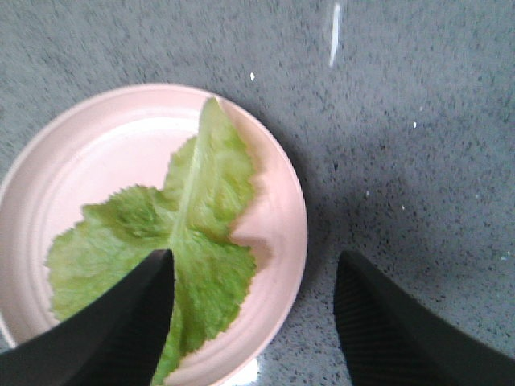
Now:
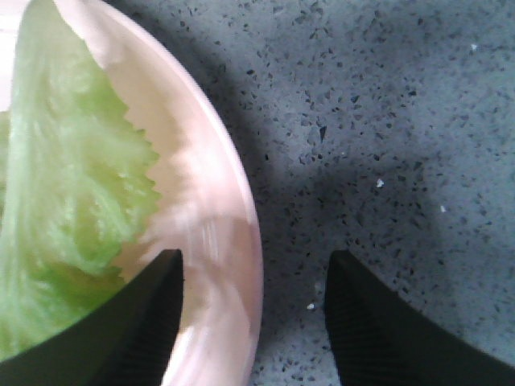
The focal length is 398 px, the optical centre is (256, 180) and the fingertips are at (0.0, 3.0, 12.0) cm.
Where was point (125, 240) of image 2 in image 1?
[238, 211]
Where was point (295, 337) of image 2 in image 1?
[323, 278]
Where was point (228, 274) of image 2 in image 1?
[287, 235]
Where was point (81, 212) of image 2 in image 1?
[217, 197]
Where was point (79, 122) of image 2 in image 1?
[223, 153]
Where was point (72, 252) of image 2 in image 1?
[211, 217]
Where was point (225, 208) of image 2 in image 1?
[285, 202]
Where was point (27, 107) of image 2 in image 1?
[203, 145]
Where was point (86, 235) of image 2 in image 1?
[218, 209]
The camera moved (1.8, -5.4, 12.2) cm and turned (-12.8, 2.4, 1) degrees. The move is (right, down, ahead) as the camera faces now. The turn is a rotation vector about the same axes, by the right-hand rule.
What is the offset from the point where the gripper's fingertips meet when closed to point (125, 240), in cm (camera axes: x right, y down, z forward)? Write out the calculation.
Same point in image 1: (238, 211)
Lens distortion: small
With the camera's turn undone = (238, 211) rotated by (12.8, -2.4, -1) degrees = (221, 122)
Disparity in y = 122 − 240 = -118 px
Pixels from centre = 122 − 180 = -58 px
Depth = (focal length × move down − pixels from centre × move ahead) ÷ disparity = (398 × (-5.4) − (-58) × 12.2) ÷ (-118) = (-2149.2 − (-707.6)) ÷ (-118) = -1441.6 ÷ (-118) = 12.2 cm
Right of the camera = (x − centre x) × depth ÷ focal length = (125 − 256) × 12.2 ÷ 398 = -4.0 cm
Down from the camera = (y − centre y) × depth ÷ focal length = (240 − 180) × 12.2 ÷ 398 = 1.8 cm
Offset = (right, down, depth) − fingertips = (-4.0, 1.8, 12.2) − (0.0, 3.0, 12.0) = (-4.0, -1.2, 0.2) cm
Between the fingers? maybe
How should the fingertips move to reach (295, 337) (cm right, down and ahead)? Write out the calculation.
Same point in image 1: (323, 278)
Lens distortion: small
With the camera's turn undone = (323, 278) rotated by (12.8, -2.4, -1) degrees = (305, 186)
Disparity in y = 186 − 337 = -151 px
Pixels from centre = 186 − 180 = 6 px
Depth = (focal length × move down − pixels from centre × move ahead) ÷ disparity = (398 × (-5.4) − 6 × 12.2) ÷ (-151) = (-2149.2 − 73.2) ÷ (-151) = -2222.4 ÷ (-151) = 14.7 cm
Right of the camera = (x − centre x) × depth ÷ focal length = (295 − 256) × 14.7 ÷ 398 = 1.4 cm
Down from the camera = (y − centre y) × depth ÷ focal length = (337 − 180) × 14.7 ÷ 398 = 5.8 cm
Offset = (right, down, depth) − fingertips = (1.4, 5.8, 14.7) − (0.0, 3.0, 12.0) = (1.4, 2.8, 2.7) cm
Between the fingers? no
